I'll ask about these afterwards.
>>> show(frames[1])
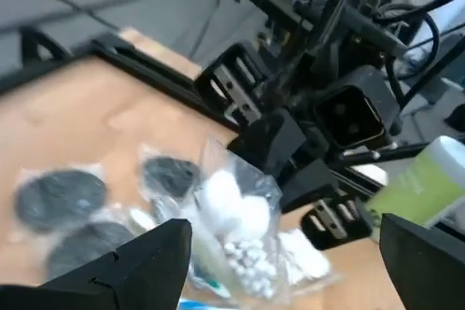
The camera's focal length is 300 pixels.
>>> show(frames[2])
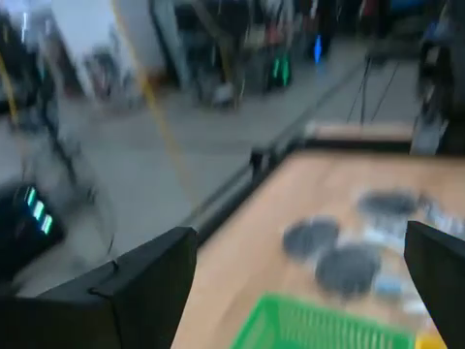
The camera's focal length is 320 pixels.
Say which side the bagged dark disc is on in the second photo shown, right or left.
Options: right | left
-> right
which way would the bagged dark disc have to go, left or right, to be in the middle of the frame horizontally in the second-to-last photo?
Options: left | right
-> right
